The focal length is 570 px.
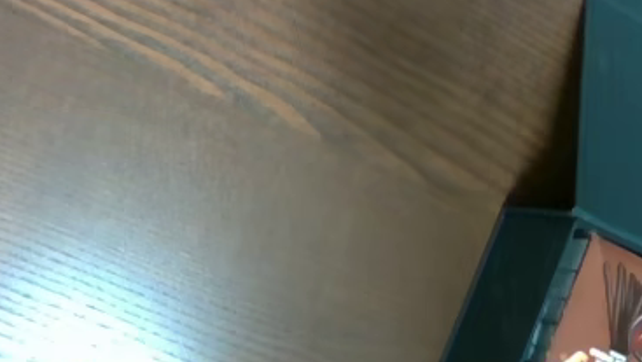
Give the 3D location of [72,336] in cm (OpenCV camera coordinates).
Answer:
(-14.6, 9.2, 34.0)

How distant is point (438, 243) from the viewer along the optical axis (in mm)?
376

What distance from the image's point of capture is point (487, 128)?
38.2cm

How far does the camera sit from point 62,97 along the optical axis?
338mm

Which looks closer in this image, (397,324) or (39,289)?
(39,289)

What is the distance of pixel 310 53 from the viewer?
36.2 cm

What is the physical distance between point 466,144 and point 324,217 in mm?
108

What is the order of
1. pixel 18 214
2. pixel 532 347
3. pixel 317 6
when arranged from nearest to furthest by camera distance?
pixel 532 347, pixel 18 214, pixel 317 6

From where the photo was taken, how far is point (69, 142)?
1.111 ft

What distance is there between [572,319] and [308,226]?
16.4 centimetres

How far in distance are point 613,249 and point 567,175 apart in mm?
94

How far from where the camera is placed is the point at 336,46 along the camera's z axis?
364mm

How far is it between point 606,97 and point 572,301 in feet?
0.443

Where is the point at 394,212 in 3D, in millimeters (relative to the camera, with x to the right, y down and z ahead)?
(49, 21, 371)

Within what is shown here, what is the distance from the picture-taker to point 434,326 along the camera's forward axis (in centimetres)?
37.6

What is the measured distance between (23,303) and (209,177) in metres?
0.128

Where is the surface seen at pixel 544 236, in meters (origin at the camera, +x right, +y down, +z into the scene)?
(0.131, 0.033, 0.324)

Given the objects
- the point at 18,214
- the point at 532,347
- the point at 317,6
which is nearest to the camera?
the point at 532,347

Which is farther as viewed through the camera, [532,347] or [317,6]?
[317,6]

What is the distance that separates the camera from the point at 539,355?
30.1 cm

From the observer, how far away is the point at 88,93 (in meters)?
0.340

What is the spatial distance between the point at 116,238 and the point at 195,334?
7.5cm

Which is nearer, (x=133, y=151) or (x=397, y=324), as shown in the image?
(x=133, y=151)
